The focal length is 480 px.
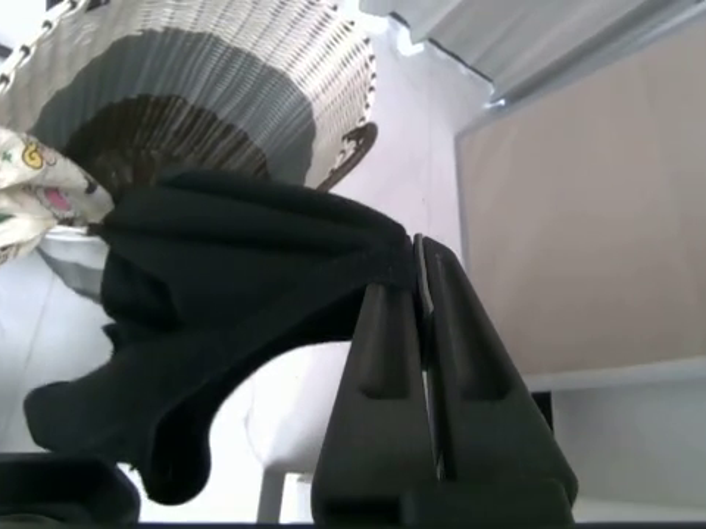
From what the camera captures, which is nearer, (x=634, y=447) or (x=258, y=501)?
(x=258, y=501)

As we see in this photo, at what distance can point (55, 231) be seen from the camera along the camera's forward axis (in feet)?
1.339

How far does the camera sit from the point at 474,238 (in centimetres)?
135.4

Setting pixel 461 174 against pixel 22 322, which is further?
pixel 461 174

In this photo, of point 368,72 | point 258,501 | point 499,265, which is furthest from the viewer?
point 499,265

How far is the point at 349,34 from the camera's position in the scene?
704 mm

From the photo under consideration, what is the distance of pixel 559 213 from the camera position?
1.179 m

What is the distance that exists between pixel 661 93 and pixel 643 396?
0.699 m

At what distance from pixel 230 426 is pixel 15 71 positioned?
654 millimetres

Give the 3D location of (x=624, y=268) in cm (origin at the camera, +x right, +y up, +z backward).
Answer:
(60.0, -0.8, -102.6)

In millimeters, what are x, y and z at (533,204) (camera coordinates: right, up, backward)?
(476, 158, -1240)

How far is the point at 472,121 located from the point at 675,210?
76.7 centimetres

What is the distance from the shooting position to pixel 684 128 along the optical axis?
3.305 ft

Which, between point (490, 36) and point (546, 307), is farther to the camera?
point (490, 36)

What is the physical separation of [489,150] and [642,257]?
1.824 feet

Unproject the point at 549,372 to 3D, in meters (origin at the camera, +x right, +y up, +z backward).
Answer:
(0.463, -0.255, -1.104)

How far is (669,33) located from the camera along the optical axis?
42.78 inches

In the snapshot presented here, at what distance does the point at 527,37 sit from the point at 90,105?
4.487 feet

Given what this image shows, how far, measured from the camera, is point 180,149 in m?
0.894

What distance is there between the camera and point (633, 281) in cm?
100.5

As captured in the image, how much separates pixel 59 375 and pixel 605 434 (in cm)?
113.7

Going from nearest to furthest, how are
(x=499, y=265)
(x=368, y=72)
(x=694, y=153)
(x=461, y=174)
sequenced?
(x=368, y=72), (x=694, y=153), (x=499, y=265), (x=461, y=174)

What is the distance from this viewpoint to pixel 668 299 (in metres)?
0.945
